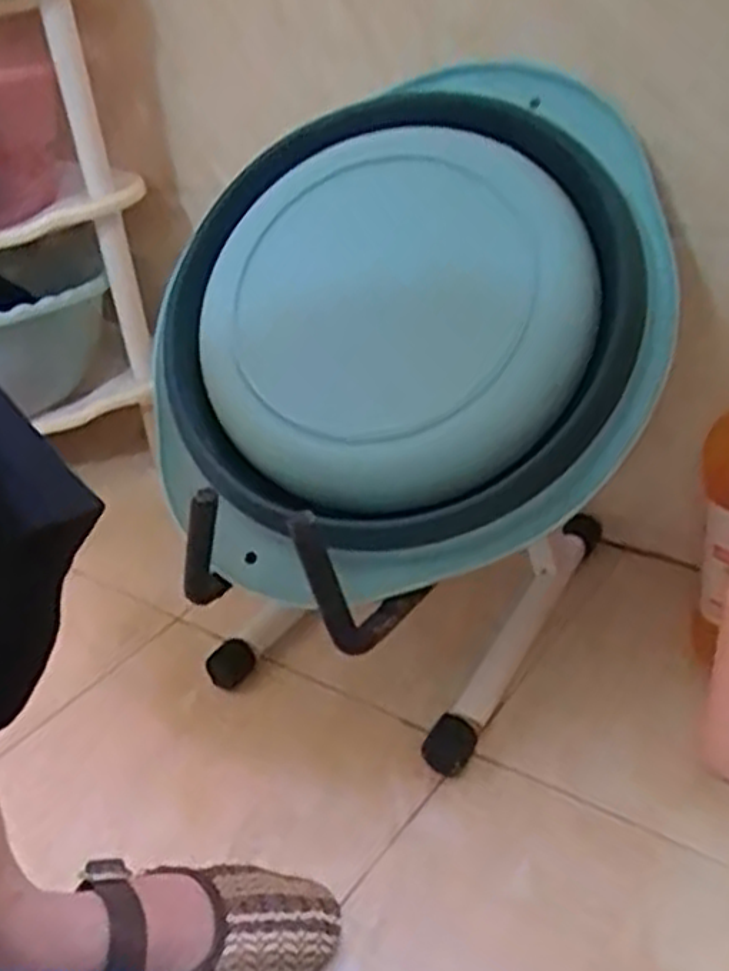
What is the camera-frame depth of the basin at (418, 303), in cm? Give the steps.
Edges: (421, 76), (421, 592)
Actual size across the line of sight ≈ 36.9 cm
Size in pixels = 592 - 76 = 516 px
Focal length ≈ 940 px
Depth = focal length × actual size / size in pixels = 940 × 36.9 / 516 = 67.2 cm
